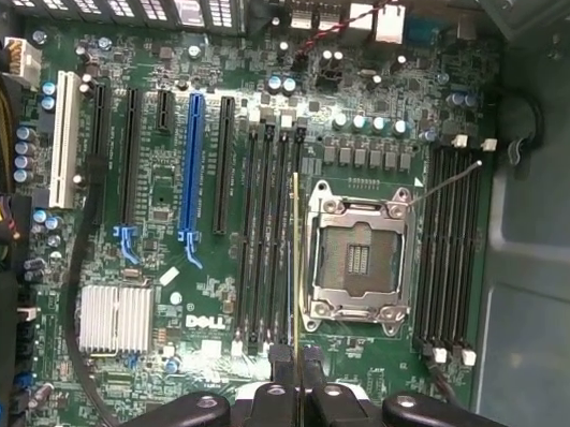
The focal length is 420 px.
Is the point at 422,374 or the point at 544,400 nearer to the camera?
the point at 544,400

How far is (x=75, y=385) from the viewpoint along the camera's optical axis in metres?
0.276

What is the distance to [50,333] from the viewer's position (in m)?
0.275

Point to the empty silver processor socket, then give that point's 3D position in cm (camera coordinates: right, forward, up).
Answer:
(355,251), at (4.8, 29.0, -2.6)

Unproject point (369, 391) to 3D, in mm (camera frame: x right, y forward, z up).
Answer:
(59, 291, -124)

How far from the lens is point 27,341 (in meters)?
0.270

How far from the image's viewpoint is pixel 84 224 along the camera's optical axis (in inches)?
10.22

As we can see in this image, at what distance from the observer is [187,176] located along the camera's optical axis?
0.905 feet

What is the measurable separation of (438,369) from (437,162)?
0.139 meters

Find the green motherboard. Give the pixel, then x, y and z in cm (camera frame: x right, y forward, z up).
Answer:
[161, 279], at (-8.3, 28.0, -4.4)

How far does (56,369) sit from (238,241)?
15.0 centimetres

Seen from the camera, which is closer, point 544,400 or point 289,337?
point 544,400

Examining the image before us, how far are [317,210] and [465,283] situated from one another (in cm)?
11.6

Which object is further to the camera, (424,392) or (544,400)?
(424,392)

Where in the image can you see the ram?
(296, 267)

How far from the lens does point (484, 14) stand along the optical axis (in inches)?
10.61

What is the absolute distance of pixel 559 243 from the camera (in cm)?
23.5

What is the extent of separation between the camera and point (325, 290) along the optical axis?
0.934ft

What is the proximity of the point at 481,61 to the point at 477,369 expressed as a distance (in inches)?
8.54

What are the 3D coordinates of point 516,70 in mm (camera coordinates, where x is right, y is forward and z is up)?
(153, 284, 95)
